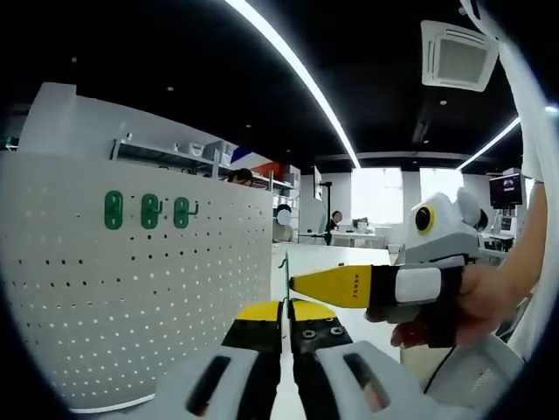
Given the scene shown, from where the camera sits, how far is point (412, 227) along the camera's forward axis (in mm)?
153

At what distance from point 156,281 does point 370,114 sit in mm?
3703

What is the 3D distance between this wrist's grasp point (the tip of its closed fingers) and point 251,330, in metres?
0.06

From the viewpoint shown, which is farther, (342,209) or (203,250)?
(342,209)

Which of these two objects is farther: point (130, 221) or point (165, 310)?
point (165, 310)

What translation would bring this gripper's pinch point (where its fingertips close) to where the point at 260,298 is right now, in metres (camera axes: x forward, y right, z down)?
(0.288, -0.050, 0.156)

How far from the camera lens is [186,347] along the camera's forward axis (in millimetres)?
220

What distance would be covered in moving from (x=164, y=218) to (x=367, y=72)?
2.74 metres

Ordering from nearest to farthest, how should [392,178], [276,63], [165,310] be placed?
[165,310]
[276,63]
[392,178]

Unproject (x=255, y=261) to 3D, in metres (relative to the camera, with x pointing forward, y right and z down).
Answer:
(0.392, -0.059, 0.104)

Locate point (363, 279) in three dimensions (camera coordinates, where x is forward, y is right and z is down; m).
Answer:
(0.083, 0.041, 0.033)

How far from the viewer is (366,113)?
2786 millimetres

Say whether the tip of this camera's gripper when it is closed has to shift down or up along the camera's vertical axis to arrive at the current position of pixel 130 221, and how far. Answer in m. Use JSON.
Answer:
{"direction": "up", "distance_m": 0.040}

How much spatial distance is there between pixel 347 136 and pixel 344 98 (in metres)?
0.89

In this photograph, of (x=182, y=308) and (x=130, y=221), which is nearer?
(x=130, y=221)

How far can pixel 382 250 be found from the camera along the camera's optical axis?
157.2 centimetres

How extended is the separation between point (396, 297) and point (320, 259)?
4.243ft

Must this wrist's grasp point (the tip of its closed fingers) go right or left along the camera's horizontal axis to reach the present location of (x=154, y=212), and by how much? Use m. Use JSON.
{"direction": "left", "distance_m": 0.163}

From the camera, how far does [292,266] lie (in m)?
1.12

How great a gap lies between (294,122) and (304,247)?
8.176 ft

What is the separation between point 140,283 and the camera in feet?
0.57

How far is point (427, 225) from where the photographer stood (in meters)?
0.13

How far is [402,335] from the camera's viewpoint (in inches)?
4.44

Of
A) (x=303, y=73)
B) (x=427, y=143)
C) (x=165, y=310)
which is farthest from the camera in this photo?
(x=427, y=143)

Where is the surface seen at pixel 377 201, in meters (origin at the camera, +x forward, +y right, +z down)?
(5.100, 2.905, -0.356)

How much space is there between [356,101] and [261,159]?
2.81 metres

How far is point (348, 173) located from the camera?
215.46 inches
